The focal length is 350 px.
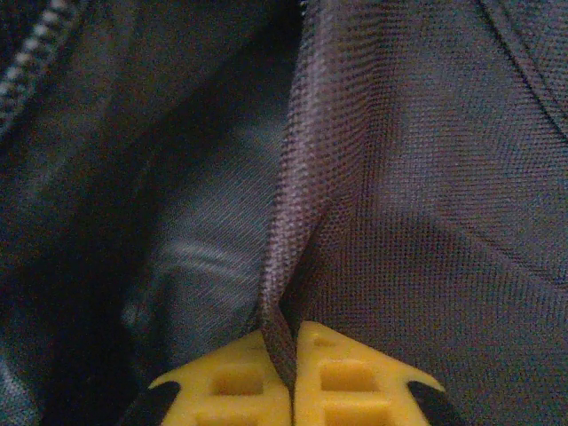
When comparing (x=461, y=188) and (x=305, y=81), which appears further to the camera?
(x=461, y=188)

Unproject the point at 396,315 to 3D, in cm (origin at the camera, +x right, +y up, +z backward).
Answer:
(3.5, -3.1, -10.9)

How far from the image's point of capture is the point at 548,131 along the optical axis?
0.336 feet

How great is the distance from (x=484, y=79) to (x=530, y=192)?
0.037 metres

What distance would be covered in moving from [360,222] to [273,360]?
5.1cm

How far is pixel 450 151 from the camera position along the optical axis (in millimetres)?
104

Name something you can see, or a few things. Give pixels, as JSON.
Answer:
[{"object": "zip", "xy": [35, 45]}]

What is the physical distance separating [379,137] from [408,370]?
0.212 feet

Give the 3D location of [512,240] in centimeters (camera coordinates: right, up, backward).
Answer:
(6.9, -0.7, -10.5)

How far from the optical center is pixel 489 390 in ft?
0.351

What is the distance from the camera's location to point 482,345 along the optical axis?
4.24 inches

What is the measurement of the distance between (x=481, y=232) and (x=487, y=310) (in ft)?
0.080

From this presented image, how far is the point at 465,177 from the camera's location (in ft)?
0.342

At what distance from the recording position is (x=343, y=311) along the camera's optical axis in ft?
0.358

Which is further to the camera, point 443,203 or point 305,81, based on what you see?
point 443,203

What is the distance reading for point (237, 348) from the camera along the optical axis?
7.6 cm

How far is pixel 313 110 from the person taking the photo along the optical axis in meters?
0.069
